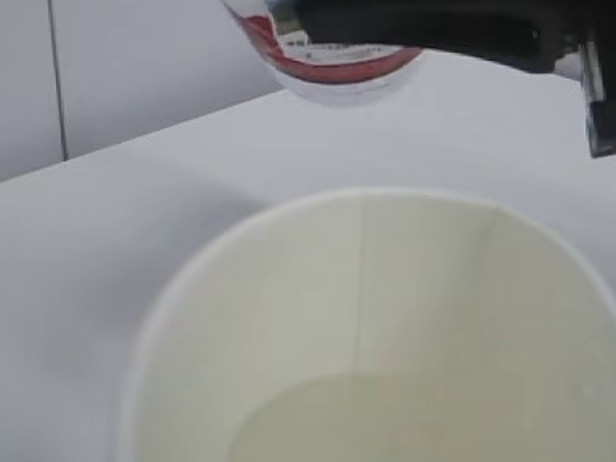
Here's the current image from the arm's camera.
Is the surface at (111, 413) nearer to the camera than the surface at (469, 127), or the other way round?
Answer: The surface at (111, 413).
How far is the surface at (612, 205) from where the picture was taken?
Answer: 43.2 cm.
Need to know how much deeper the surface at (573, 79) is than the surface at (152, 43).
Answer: 18.9 cm.
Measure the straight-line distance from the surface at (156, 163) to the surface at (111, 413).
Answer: 20.1 cm.
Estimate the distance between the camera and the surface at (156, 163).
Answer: 43.5 cm.
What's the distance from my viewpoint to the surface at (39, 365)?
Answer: 27.9 cm.
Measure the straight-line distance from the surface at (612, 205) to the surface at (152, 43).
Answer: 27.7 cm.
